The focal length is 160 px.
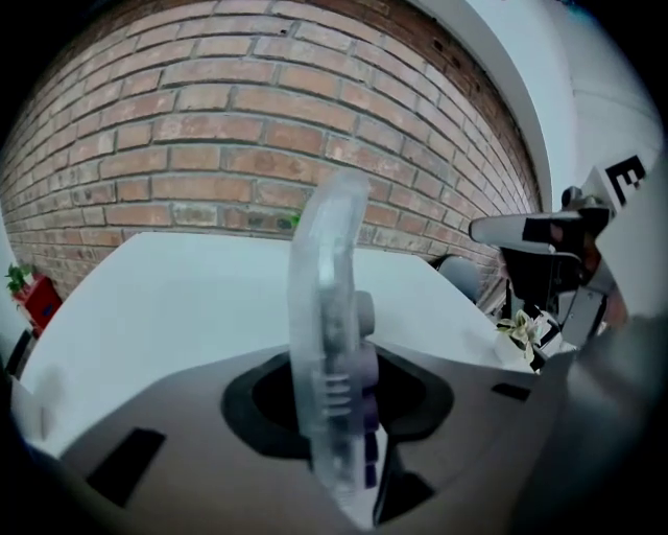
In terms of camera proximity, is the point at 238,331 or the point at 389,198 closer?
the point at 238,331

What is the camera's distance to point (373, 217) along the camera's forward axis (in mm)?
377

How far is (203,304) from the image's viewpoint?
15.7cm

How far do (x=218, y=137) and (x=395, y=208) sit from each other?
41.5 cm

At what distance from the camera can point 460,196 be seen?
0.415 meters

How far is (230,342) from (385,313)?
0.701 ft

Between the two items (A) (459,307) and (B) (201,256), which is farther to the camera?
(A) (459,307)

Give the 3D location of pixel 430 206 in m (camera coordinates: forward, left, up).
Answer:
(0.403, -0.279, 0.177)

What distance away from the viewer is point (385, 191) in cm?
34.7

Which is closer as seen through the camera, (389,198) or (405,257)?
(389,198)

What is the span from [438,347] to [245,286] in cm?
29.9

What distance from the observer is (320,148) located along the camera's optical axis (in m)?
0.261

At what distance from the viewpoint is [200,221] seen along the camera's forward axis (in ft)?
0.865

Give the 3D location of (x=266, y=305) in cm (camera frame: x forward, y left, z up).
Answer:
(18.9, 8.7, -5.0)

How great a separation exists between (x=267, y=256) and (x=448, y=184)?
523mm

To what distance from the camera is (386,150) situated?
11.49 inches

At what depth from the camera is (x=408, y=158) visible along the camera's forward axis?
0.311 meters

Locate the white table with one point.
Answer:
(179,303)
